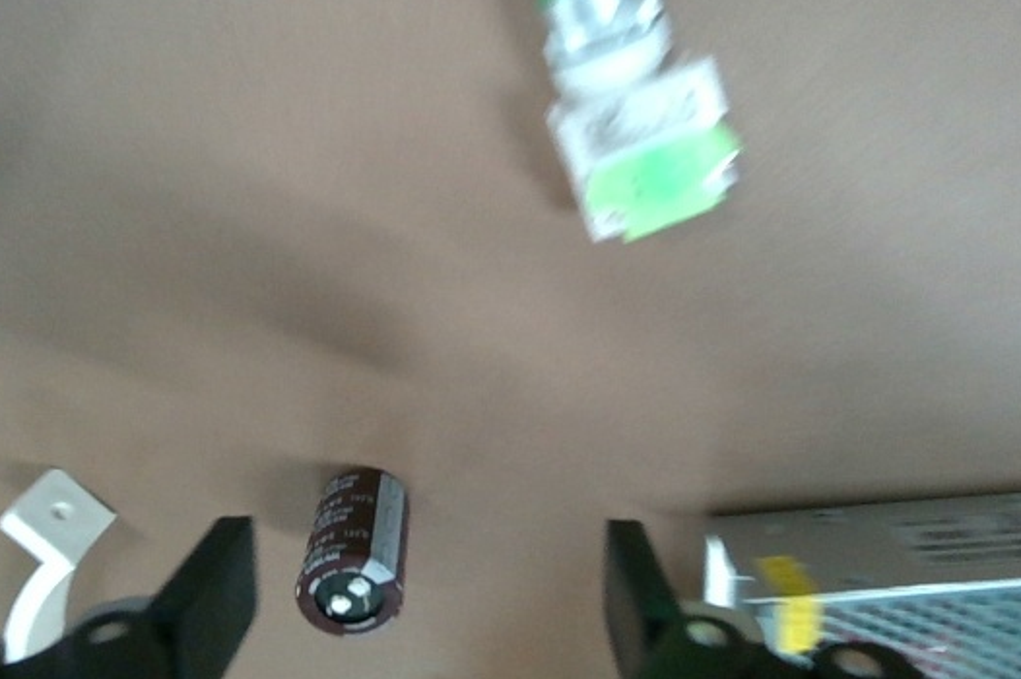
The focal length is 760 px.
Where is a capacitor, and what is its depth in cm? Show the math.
Position in the image: (354, 551)
Opposite edges: (346, 636), (360, 467)
Size in the image = √((360 − 346)² + (636 − 467)²) = 170 px
Actual size ≈ 4.9 cm
Distance = focal length × actual size ÷ size in the image = 760 × 4.9 ÷ 170 = 21.9 cm
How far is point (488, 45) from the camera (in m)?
0.196
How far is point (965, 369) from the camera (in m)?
0.232
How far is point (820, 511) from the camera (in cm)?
24.8
